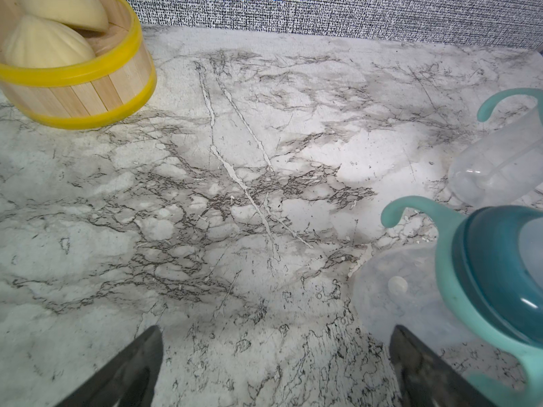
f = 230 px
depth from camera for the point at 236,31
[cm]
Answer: 37.0 centimeters
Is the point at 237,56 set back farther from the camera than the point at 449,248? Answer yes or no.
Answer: yes
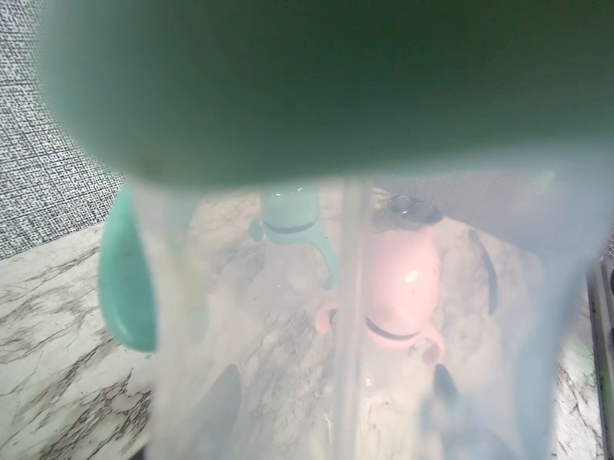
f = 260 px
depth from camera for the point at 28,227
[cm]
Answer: 40.7 centimeters
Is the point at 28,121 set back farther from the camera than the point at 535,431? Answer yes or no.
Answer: yes
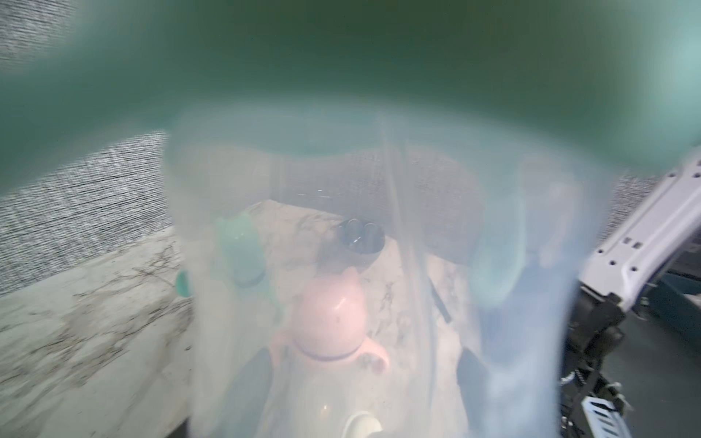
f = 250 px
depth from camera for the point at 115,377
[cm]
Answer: 27.5 centimeters
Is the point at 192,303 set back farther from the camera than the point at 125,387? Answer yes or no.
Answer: yes
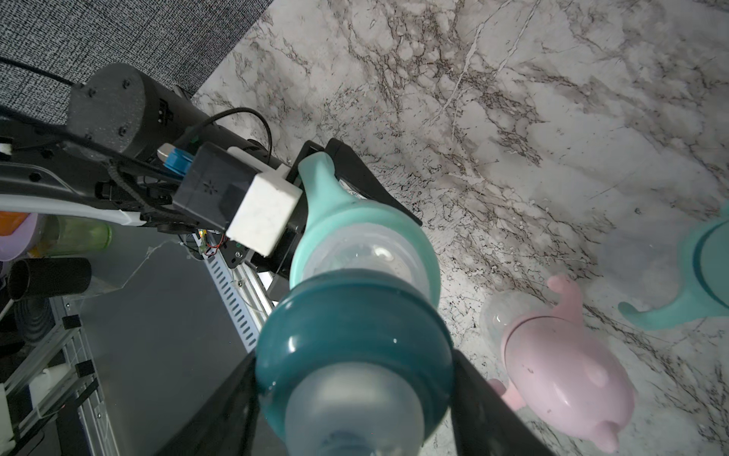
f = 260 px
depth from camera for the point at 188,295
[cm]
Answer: 49.7 centimeters
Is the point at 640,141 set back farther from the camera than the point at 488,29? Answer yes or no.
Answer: no
